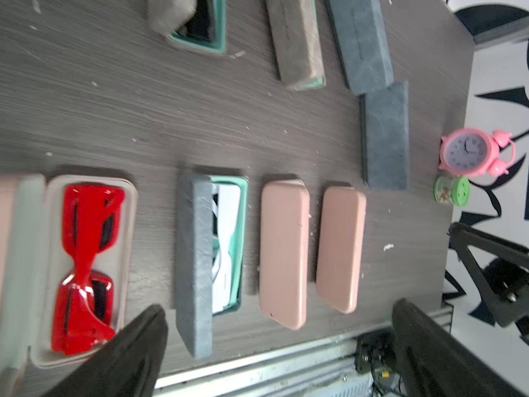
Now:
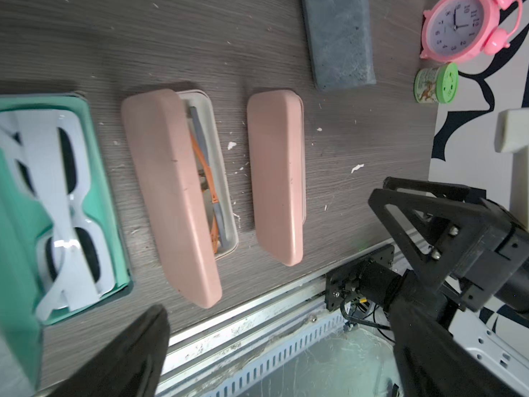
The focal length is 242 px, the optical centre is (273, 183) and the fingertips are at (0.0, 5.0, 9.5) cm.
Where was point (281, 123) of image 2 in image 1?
[353, 209]
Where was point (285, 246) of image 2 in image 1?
[345, 296]
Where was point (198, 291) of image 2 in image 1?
[291, 314]
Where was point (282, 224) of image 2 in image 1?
[344, 278]
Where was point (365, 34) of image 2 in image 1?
[406, 160]
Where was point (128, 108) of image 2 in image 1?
[268, 187]
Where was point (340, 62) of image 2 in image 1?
[386, 173]
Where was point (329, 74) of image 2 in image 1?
[378, 178]
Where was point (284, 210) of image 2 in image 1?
[347, 268]
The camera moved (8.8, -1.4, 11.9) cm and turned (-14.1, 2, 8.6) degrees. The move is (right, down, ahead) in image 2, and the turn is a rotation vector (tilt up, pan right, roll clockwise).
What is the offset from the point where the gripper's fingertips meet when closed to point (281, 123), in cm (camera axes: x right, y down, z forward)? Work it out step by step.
Same point in image 1: (353, 209)
Lens distortion: small
Without the rotation = (353, 209) rotated by (14.1, -2, -8.6) degrees = (343, 138)
Shift in x = 343 - 281 = 62 px
Pixels from centre = 343 - 273 = 70 px
Depth = (focal length × move right - pixels from centre × move ahead) / shift = (242 × 8.8 - 70 × 11.9) / 62 = (2129.6 - 833) / 62 = 1296.6 / 62 = 20.9 cm
Right of the camera ≈ 0.7 cm
Down from the camera ≈ -4.9 cm
Offset = (right, down, depth) - fingertips = (0.7, -4.9, 20.9) - (0.0, 5.0, 9.5) = (0.7, -9.9, 11.4) cm
Is that point where the fingertips would close? no
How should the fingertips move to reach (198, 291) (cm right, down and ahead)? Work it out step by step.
Same point in image 1: (291, 314)
Lens distortion: small
Without the rotation = (291, 314) rotated by (14.1, -2, -8.6) degrees = (295, 242)
Shift in x = 295 - 198 = 97 px
Pixels from centre = 295 - 273 = 22 px
Depth = (focal length × move right - pixels from centre × move ahead) / shift = (242 × 8.8 - 22 × 11.9) / 97 = (2129.6 - 261.8) / 97 = 1867.8 / 97 = 19.3 cm
Right of the camera ≈ -6.0 cm
Down from the camera ≈ 8.0 cm
Offset = (right, down, depth) - fingertips = (-6.0, 8.0, 19.3) - (0.0, 5.0, 9.5) = (-6.0, 3.0, 9.8) cm
Is that point where the fingertips would close? no
